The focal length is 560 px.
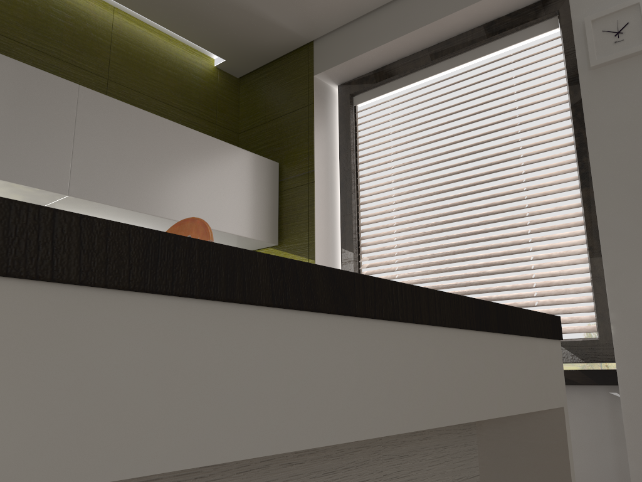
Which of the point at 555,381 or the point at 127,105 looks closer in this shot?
the point at 555,381

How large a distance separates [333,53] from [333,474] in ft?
7.46

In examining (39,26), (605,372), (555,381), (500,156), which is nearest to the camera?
(555,381)

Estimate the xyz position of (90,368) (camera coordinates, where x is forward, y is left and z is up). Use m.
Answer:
(0.41, 0.17, -0.09)

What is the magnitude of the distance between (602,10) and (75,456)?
2.02 metres

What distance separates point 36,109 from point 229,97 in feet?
4.37

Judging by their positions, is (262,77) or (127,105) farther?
(262,77)

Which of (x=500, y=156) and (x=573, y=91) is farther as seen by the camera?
(x=500, y=156)

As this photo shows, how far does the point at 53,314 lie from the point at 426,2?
94.9 inches

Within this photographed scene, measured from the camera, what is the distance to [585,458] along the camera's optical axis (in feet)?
5.69

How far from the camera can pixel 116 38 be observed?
2.61m

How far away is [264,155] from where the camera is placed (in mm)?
2958

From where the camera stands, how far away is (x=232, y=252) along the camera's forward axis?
530mm

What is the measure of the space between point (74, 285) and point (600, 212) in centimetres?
168

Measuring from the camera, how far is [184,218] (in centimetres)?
233

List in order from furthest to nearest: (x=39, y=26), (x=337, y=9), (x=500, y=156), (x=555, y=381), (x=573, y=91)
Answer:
1. (x=500, y=156)
2. (x=337, y=9)
3. (x=39, y=26)
4. (x=573, y=91)
5. (x=555, y=381)

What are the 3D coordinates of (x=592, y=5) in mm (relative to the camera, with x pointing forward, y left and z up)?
(1850, -902, 781)

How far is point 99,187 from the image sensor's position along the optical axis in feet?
6.75

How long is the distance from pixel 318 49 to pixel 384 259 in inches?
346

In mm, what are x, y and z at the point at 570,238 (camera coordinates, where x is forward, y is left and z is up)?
(12319, -5522, 49)

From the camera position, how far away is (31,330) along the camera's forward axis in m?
0.38

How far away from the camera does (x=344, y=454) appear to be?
931mm

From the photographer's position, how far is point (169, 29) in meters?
2.74
